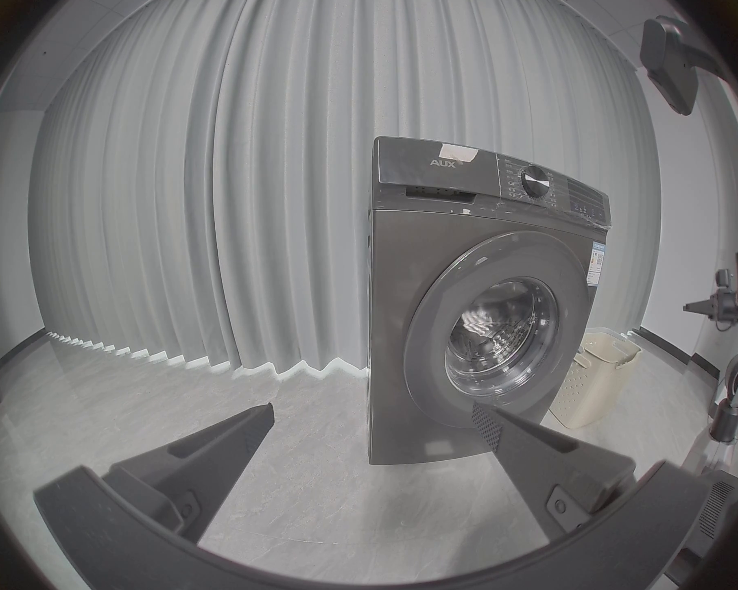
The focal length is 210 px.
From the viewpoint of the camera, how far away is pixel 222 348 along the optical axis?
0.96 meters

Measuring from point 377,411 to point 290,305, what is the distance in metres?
0.66

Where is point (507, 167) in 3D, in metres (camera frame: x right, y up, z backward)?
(0.249, 0.231, -0.303)

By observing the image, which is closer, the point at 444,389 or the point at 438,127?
the point at 444,389

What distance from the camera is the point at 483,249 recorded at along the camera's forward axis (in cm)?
35.1

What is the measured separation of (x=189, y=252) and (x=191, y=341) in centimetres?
50.6

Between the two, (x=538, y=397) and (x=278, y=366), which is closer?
(x=538, y=397)

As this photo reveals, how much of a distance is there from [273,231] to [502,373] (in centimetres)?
95.6

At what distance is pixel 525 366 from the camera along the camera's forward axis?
46.3 cm

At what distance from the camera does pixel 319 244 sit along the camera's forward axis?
0.85m

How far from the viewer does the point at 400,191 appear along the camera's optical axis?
316 mm

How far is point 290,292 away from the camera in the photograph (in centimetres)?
93.3

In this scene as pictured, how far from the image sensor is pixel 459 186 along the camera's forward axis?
306 millimetres

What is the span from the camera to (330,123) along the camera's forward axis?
70.7 centimetres

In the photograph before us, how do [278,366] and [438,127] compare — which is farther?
[278,366]

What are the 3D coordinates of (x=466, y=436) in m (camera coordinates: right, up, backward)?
(0.288, -0.414, -0.513)

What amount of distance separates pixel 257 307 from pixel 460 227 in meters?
0.91

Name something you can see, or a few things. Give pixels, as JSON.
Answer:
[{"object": "floor", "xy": [319, 493]}, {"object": "plain wall", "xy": [686, 201]}]
